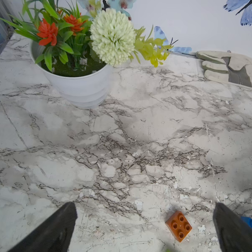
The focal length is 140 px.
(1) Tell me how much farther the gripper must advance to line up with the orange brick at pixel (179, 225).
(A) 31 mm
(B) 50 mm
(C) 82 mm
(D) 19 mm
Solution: C
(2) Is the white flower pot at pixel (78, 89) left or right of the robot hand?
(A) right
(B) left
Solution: B
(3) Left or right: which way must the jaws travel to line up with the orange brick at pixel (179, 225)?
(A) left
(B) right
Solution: B
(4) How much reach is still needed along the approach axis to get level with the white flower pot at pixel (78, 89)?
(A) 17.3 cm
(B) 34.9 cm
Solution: A
